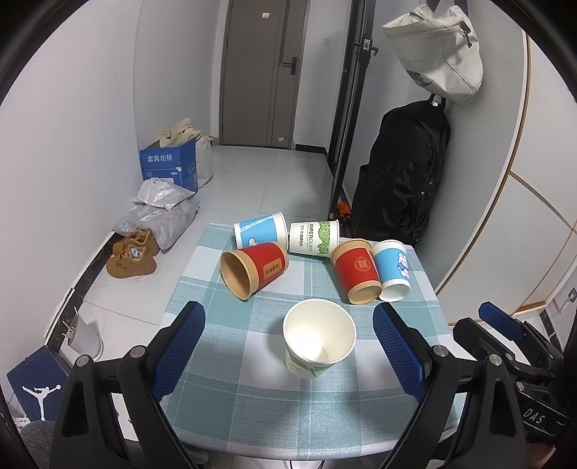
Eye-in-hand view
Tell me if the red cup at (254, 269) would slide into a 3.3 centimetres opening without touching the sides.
No.
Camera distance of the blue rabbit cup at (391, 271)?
The camera is 30.8 centimetres from the blue rabbit cup at (391, 271).
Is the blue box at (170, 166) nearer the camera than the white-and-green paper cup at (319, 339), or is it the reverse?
The white-and-green paper cup is closer to the camera.
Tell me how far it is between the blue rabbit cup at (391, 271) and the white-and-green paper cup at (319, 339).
Close to 15.2 centimetres.
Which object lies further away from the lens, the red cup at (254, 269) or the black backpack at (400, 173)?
Looks like the black backpack.
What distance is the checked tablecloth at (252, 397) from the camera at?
Somewhere near 20.1 centimetres.
